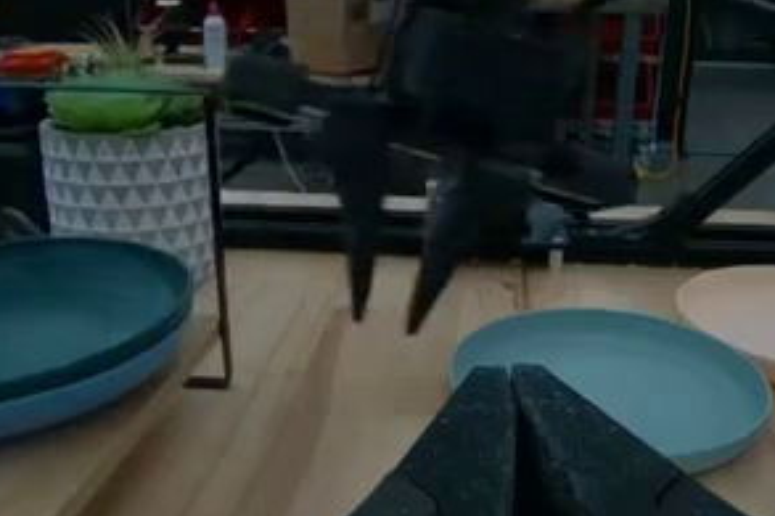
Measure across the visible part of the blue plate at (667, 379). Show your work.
Real span ≈ 18.6 cm
Edge pixels: (488, 326), (763, 427)
Apparent span = sqrt((763 - 488)^2 + (427 - 326)^2) = 293 px
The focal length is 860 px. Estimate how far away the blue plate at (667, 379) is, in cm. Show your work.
Distance from the camera = focal length * real span / apparent span = 860 * 18.6 / 293 = 54.6 cm
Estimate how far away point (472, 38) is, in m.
0.324
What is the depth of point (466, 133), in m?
0.349
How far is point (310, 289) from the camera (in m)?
0.683
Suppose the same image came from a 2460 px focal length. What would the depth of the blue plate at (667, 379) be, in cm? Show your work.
Distance from the camera = focal length * real span / apparent span = 2460 * 18.6 / 293 = 156.2 cm
